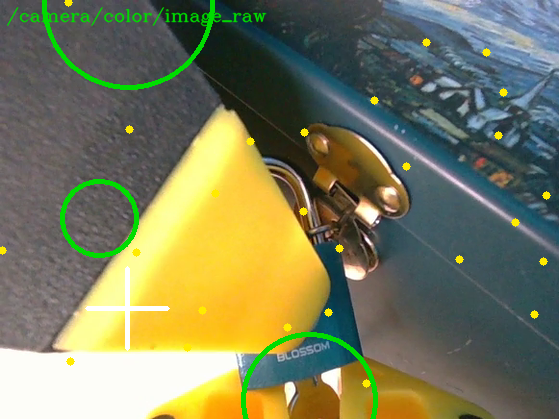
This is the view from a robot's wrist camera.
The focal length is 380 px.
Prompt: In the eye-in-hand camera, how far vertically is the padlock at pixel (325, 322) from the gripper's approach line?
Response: On the wrist cam picture, the padlock at pixel (325, 322) is away from where the fingers aim, vertically, by 1.0 in up.

